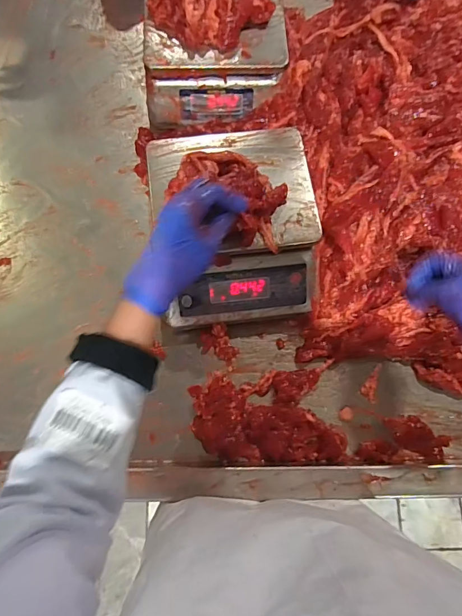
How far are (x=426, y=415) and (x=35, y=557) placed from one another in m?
0.519

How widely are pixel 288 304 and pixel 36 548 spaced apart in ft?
1.376

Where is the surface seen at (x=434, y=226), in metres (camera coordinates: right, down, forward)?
(0.298, -0.119, 0.598)

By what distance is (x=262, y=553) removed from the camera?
26.2cm

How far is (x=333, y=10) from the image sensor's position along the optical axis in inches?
30.71

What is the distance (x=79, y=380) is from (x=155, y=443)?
23.9 cm

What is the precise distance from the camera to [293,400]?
55.4 centimetres

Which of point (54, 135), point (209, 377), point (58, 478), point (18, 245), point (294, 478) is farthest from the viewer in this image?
point (54, 135)

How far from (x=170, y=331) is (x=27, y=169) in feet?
1.296

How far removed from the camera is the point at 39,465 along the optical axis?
316 millimetres

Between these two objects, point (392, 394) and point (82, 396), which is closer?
point (82, 396)

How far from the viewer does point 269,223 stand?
1.739ft

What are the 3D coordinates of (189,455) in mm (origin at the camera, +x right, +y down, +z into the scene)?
(-58, 202, 538)

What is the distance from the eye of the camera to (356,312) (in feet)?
1.979

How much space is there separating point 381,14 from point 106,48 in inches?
19.88

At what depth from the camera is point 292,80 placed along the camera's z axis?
27.42 inches

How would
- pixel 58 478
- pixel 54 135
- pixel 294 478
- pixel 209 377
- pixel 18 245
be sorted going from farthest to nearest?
pixel 54 135
pixel 18 245
pixel 209 377
pixel 294 478
pixel 58 478

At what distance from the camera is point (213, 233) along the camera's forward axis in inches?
15.91

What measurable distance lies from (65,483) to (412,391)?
1.584ft

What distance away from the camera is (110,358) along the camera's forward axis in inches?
13.83

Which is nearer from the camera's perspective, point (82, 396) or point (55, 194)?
point (82, 396)

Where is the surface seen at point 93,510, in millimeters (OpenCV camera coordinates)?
(-113, 167, 320)

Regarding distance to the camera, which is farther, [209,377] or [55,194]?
[55,194]
